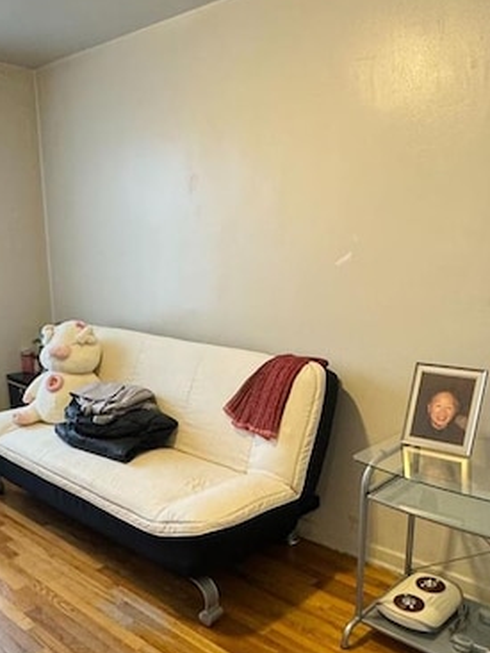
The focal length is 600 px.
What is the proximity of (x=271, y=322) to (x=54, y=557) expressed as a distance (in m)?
1.50

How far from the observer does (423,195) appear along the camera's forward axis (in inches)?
94.3

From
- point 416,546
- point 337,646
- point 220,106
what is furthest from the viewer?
point 220,106

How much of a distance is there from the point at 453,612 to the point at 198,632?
93cm

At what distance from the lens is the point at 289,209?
2786 mm

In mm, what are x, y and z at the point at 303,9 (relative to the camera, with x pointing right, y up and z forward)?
(218, 1225, 2663)

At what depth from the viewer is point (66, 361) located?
325 centimetres

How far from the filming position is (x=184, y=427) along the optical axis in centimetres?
290

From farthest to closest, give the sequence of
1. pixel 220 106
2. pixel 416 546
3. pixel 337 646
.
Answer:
pixel 220 106
pixel 416 546
pixel 337 646

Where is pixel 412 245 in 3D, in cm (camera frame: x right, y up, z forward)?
(63, 28, 243)

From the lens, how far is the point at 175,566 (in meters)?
2.12

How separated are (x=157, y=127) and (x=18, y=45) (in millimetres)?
995

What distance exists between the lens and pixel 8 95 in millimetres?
3923

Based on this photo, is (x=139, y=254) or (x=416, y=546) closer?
(x=416, y=546)

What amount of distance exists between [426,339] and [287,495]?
816 millimetres

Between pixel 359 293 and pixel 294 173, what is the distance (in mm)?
601

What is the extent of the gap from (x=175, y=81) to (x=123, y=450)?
6.03 ft

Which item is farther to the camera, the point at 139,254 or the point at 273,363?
the point at 139,254

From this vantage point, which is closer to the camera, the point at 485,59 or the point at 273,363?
the point at 485,59

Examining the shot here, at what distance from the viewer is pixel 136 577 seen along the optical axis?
2.44 meters

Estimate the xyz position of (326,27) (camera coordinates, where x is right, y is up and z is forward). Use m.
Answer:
(0.30, 1.13, 2.60)

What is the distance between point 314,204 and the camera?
2.70 metres

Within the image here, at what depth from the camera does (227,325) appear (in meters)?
3.09
